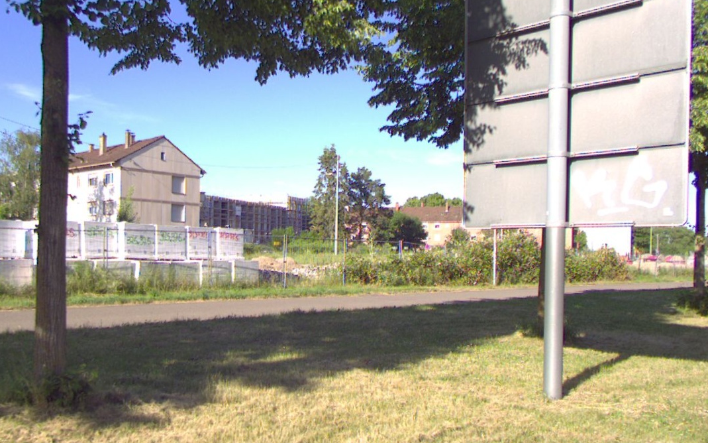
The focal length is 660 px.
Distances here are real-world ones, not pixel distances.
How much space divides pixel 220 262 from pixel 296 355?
38.8ft

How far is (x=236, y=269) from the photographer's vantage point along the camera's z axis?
839 inches

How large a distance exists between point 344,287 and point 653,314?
9.09m

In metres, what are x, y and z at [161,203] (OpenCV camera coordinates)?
(-19.20, -1.76, 63.68)

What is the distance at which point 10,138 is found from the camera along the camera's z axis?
53175mm

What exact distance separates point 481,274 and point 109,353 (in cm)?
2435

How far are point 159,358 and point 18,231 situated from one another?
11.1m

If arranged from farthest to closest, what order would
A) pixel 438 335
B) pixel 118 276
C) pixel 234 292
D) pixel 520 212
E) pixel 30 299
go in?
1. pixel 234 292
2. pixel 118 276
3. pixel 30 299
4. pixel 438 335
5. pixel 520 212

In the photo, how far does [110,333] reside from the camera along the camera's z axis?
34.3 ft

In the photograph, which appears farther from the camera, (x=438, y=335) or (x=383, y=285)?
(x=383, y=285)

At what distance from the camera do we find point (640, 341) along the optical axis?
13.6 m

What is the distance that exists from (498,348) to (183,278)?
11104 mm

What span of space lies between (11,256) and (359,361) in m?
11.8

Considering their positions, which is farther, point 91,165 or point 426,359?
point 91,165

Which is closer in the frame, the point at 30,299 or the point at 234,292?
the point at 30,299

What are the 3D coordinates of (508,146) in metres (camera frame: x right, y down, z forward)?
(1.78, -0.84, 8.26)

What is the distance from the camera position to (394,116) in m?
15.4

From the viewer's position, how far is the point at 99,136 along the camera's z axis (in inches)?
2627

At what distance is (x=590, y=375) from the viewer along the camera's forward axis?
28.4ft

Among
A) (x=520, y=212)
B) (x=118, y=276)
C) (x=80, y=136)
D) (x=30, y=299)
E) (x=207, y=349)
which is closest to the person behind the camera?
(x=80, y=136)

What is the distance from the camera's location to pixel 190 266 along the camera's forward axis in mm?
19972

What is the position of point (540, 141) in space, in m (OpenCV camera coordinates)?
(2.07, -0.87, 8.04)

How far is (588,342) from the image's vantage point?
1258cm
